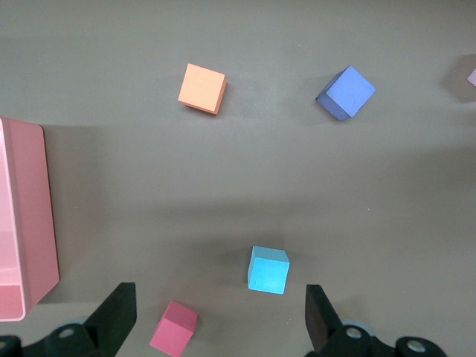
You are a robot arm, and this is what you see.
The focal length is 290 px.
To push the top block @ 347,92 away from the orange cube @ 204,85, which side of the top block @ 347,92 does my hand go on, right or left, from the camera's view? Answer: left
Of the two ends of the x-interval covering the orange cube @ 204,85 and the top block @ 347,92, which, left or right, is set by the orange cube @ 204,85? Answer: left
